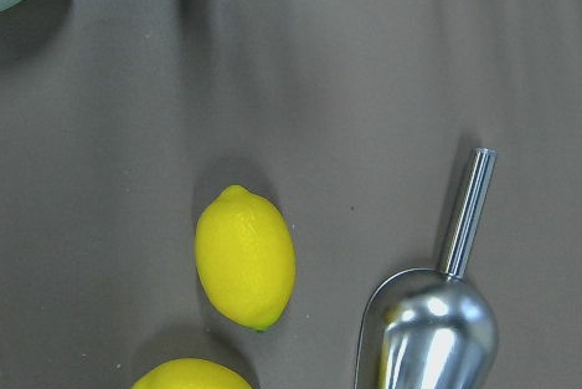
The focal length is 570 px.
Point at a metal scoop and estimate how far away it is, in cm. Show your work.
Pixel: (428, 326)
Opposite edges: (374, 292), (484, 301)
Apparent size = √((484 - 374)² + (301 - 292)²) = 110 px
True size ≈ 7.5 cm
Distance = focal length · true size / apparent size = 570 · 7.5 / 110 = 38.9 cm
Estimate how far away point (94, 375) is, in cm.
38.7
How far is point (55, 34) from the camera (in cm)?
41.8
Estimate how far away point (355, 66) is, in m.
0.44
